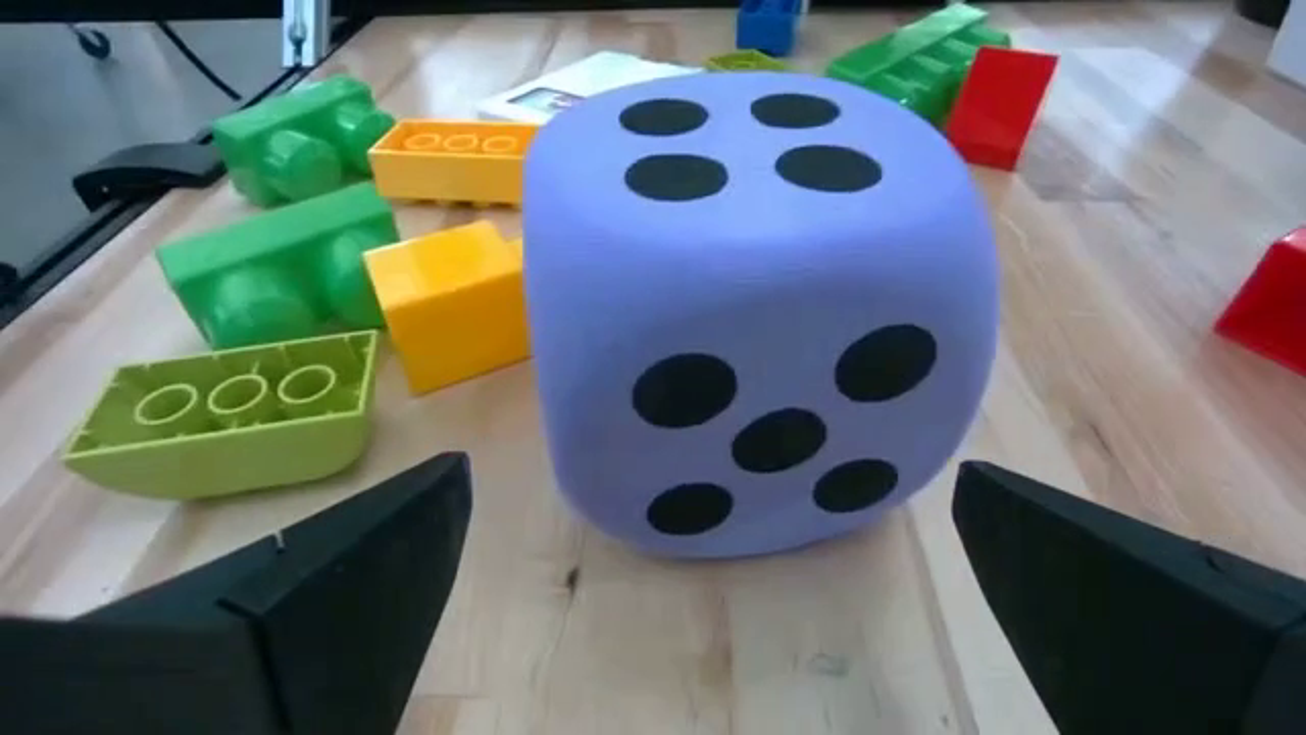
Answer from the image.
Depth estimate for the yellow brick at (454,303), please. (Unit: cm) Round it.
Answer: 17
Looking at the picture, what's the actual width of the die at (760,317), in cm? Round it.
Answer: 7
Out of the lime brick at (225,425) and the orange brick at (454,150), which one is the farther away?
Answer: orange brick
